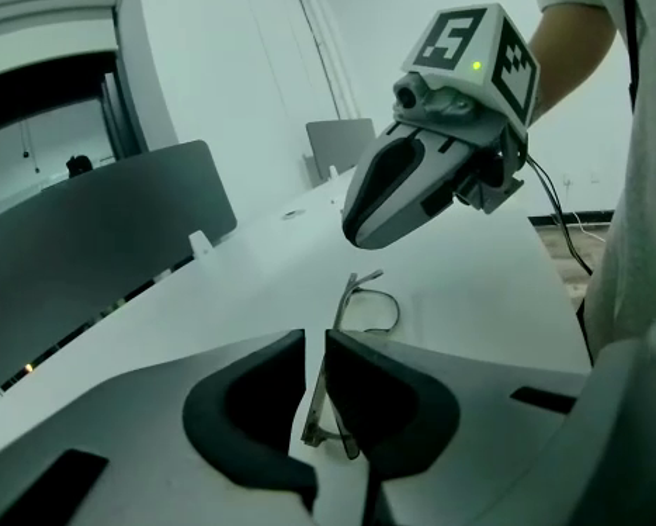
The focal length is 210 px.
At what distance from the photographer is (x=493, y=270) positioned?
0.188m

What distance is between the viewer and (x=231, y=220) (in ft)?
1.655

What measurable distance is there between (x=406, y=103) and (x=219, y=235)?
48.4cm

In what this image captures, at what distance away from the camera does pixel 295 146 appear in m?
0.845

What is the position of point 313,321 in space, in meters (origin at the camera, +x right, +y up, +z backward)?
(-0.013, -0.057, -0.205)

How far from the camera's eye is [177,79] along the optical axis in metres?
0.372

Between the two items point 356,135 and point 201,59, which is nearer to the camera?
point 201,59

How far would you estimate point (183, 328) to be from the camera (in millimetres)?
236

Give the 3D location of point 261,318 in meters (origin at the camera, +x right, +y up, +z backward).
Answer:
(-0.071, -0.062, -0.226)

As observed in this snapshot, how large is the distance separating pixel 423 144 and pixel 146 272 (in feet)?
1.640

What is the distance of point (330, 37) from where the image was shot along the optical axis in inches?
36.33

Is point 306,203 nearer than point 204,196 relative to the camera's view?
No

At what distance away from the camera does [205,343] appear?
0.678 feet

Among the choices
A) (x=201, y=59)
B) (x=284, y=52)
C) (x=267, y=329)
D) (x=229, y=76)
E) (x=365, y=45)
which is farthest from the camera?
(x=365, y=45)

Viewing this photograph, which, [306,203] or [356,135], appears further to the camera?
[356,135]

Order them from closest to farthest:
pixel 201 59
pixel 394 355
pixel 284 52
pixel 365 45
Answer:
1. pixel 394 355
2. pixel 201 59
3. pixel 284 52
4. pixel 365 45

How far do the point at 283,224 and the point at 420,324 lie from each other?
1.345 feet

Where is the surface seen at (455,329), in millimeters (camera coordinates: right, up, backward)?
(99, -54, -153)

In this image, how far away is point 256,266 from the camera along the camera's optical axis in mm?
339

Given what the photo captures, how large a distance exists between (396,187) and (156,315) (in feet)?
1.204

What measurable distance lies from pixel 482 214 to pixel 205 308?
422mm

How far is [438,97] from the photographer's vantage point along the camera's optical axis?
0.116 m

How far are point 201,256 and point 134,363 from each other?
0.954 feet
